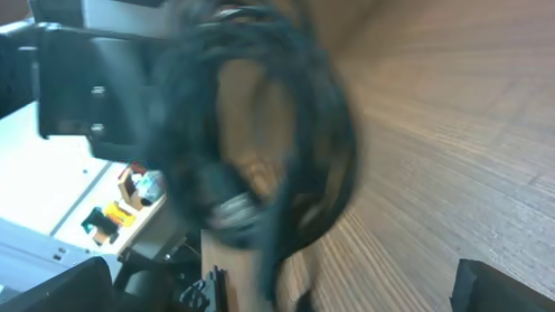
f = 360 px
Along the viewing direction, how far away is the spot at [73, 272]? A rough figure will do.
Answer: about 3 in
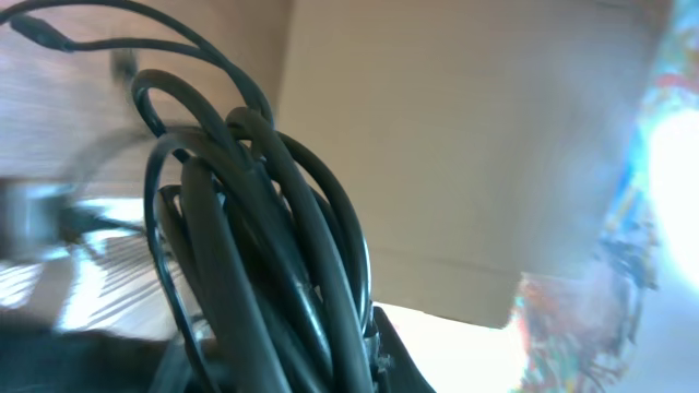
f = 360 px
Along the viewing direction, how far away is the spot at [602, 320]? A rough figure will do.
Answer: about 87 in
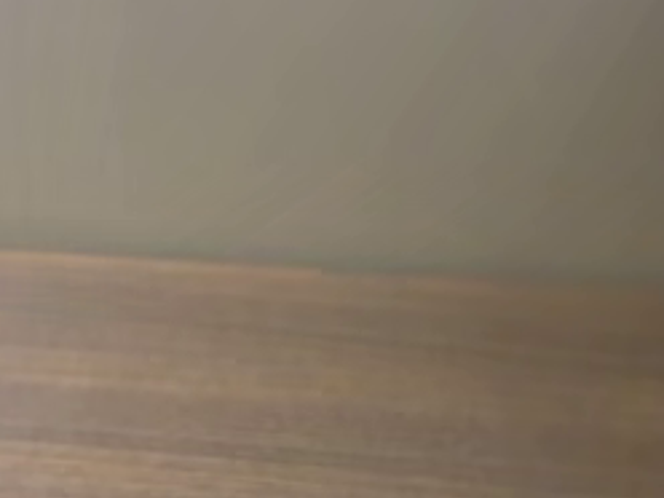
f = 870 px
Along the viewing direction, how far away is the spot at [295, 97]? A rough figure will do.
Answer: about 24 in
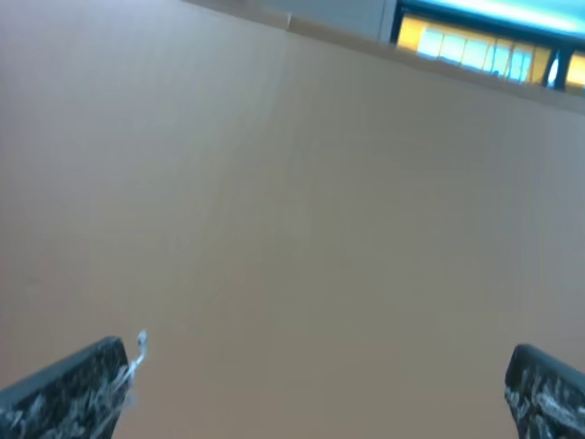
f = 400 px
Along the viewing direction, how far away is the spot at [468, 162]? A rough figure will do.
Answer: about 27 in
